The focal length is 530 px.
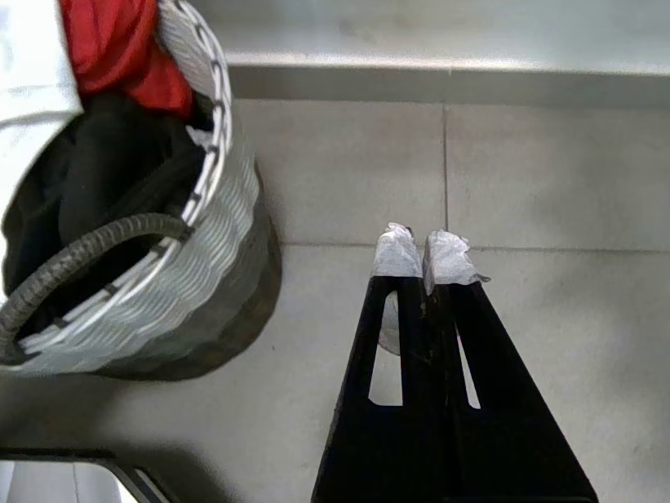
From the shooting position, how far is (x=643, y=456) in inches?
23.62

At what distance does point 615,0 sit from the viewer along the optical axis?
0.61 meters

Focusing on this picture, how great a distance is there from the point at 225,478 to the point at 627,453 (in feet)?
1.59

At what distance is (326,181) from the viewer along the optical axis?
76.6 centimetres

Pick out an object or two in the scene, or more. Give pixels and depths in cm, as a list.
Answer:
- laundry basket (210, 215): 39.8 cm

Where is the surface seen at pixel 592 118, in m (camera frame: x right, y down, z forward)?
(0.380, -0.196, 0.761)

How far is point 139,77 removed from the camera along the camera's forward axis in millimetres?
480

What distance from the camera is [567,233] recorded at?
70.7 cm

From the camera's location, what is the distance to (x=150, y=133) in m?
0.43

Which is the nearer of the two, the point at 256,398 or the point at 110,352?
the point at 110,352

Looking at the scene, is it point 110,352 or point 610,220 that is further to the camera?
point 610,220

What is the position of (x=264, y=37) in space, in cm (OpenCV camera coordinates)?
(-9.2, -28.3, 71.6)

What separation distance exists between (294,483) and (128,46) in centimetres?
49.7

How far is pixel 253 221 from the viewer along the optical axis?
488 mm

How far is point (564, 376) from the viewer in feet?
2.10

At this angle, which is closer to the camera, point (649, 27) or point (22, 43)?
point (22, 43)

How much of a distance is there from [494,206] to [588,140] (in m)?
0.18

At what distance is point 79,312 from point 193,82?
0.906ft
